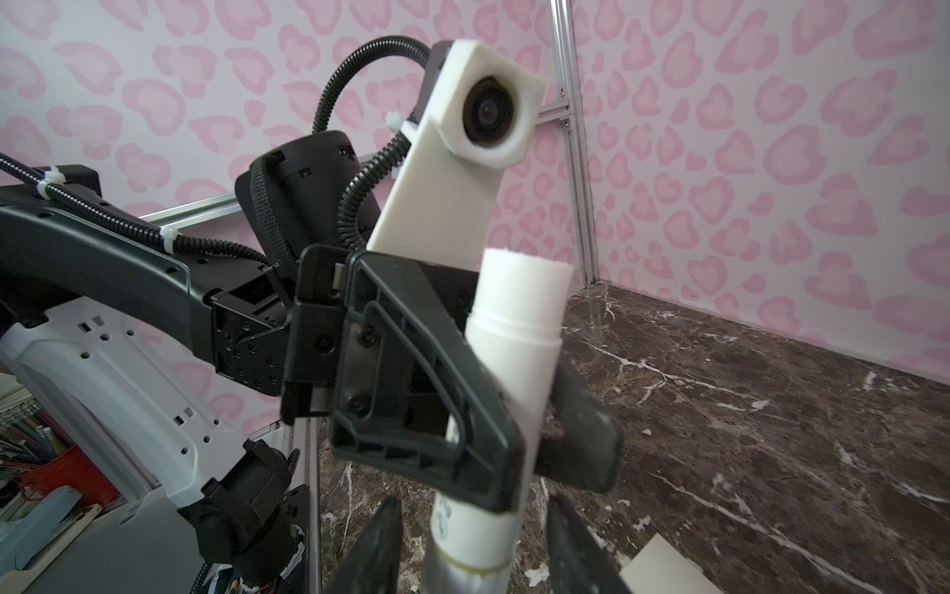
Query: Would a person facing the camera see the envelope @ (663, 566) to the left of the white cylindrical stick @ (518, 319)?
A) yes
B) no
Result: A
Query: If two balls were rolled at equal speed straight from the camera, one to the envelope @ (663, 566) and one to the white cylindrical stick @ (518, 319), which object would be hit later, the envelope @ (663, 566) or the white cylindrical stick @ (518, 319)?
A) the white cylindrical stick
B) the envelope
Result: B
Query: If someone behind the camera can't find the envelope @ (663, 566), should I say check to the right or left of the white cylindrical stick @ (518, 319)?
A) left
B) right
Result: B
